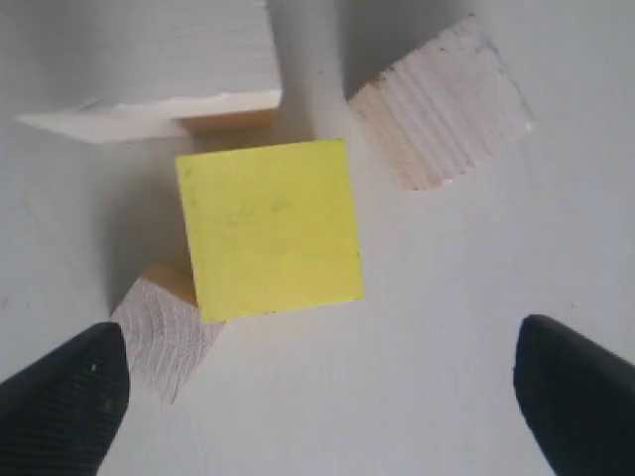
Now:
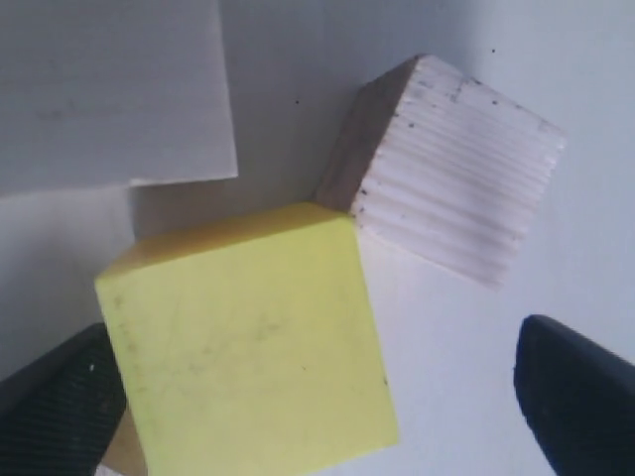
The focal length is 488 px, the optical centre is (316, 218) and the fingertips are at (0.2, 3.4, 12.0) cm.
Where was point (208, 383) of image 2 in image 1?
[239, 234]
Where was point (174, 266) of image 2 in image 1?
[224, 155]
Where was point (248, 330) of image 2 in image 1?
[267, 205]
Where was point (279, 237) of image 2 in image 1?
[294, 144]
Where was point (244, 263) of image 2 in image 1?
[269, 160]
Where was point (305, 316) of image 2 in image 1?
[308, 198]
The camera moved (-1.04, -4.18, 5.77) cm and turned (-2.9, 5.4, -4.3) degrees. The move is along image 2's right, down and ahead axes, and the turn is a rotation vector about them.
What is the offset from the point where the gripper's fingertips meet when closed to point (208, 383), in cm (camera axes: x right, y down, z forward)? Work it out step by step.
Same point in image 1: (239, 234)
Lens distortion: small
Corrected for the turn = (239, 234) rotated by (2.9, -5.4, 4.3) degrees = (191, 202)
Parallax in y = 202 − 383 = -181 px
Pixels from centre = 202 − 218 = -16 px
Depth = (focal length × move down − pixels from centre × move ahead) / parallax = (488 × (-4.18) − (-16) × 5.77) / (-181) = (-2039.84 − (-92.32)) / (-181) = -1947.52 / (-181) = 10.8 cm
Right of the camera = (x − centre x) × depth / focal length = (208 − 316) × 10.8 / 488 = -2.4 cm
Down from the camera = (y − centre y) × depth / focal length = (383 − 218) × 10.8 / 488 = 3.7 cm
From the fingertips = (right, down, depth) − fingertips = (-2.4, 3.7, 10.8) − (0.2, 3.4, 12.0) = (-2.6, 0.3, -1.2) cm
Between the fingers? maybe
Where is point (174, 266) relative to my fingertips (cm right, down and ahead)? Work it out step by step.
Same point in image 1: (224, 155)
Lens distortion: small
Corrected for the turn = (224, 155) rotated by (2.9, -5.4, 4.3) degrees = (181, 119)
Parallax in y = 119 − 266 = -147 px
Pixels from centre = 119 − 218 = -99 px
Depth = (focal length × move down − pixels from centre × move ahead) / parallax = (488 × (-4.18) − (-99) × 5.77) / (-147) = (-2039.84 − (-571.23)) / (-147) = -1468.61 / (-147) = 10.0 cm
Right of the camera = (x − centre x) × depth / focal length = (174 − 316) × 10.0 / 488 = -2.9 cm
Down from the camera = (y − centre y) × depth / focal length = (266 − 218) × 10.0 / 488 = 1.0 cm
From the fingertips = (right, down, depth) − fingertips = (-2.9, 1.0, 10.0) − (0.2, 3.4, 12.0) = (-3.1, -2.4, -2.0) cm
Between the fingers? no
